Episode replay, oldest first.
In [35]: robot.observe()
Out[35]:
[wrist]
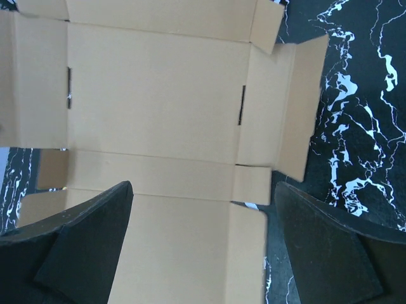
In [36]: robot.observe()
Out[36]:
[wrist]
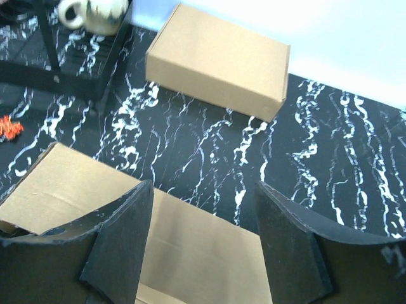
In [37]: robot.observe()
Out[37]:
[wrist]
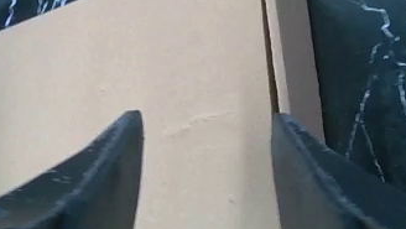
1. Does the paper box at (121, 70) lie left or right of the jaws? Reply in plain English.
Left, as far as I can tell.
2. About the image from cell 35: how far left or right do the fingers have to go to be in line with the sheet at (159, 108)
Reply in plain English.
Close to 0.066 m left.
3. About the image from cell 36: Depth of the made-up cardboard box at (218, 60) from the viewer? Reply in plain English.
0.459 m from the camera.
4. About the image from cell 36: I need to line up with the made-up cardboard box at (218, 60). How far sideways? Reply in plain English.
Maybe 0.028 m right.
